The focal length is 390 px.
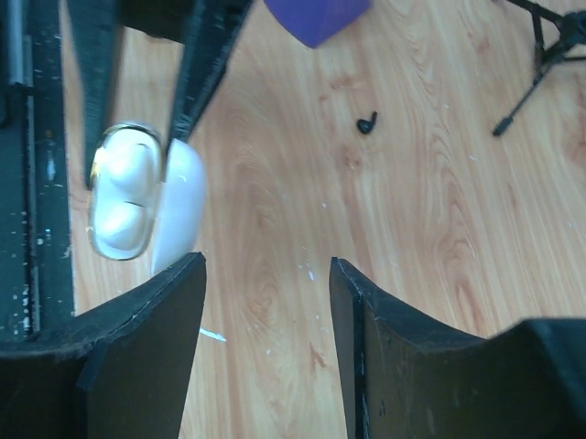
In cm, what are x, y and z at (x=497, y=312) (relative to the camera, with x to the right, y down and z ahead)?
(20.2, 9.2, 39.2)

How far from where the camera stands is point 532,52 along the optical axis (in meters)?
0.47

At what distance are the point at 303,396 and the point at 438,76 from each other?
36.6cm

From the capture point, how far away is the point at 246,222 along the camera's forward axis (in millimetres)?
374

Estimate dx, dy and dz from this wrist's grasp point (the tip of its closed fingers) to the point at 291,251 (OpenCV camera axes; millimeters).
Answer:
(9, 14, 225)

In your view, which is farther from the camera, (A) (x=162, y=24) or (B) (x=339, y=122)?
(B) (x=339, y=122)

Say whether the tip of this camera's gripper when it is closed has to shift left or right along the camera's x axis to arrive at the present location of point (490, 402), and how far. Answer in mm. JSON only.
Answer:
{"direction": "right", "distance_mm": 31}

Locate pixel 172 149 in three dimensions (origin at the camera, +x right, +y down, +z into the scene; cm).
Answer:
(-4.2, -2.4, 13.6)

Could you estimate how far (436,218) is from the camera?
0.41 metres

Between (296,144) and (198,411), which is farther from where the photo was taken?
(296,144)

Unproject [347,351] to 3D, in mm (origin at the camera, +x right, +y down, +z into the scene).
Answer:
(15, 35, 106)

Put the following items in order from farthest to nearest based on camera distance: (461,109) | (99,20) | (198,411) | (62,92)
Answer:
(461,109) → (62,92) → (198,411) → (99,20)

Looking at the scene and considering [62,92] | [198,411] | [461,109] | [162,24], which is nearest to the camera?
[162,24]

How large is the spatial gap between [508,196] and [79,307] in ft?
1.43

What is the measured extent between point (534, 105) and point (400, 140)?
17.4cm

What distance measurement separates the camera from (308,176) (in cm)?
39.4

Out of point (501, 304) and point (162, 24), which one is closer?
point (162, 24)

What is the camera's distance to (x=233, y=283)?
359 millimetres

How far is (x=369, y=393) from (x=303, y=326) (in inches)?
11.28

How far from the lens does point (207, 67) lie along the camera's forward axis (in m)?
0.14

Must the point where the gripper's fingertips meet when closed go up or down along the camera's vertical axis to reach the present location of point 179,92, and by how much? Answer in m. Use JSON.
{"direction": "up", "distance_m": 0.064}

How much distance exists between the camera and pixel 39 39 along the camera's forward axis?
39.0cm

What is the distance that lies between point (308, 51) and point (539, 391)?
0.44 meters

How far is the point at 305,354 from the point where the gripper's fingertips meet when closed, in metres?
0.23

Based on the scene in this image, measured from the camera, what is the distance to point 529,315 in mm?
397

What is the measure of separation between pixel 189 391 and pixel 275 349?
8.1cm

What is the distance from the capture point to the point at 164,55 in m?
0.40
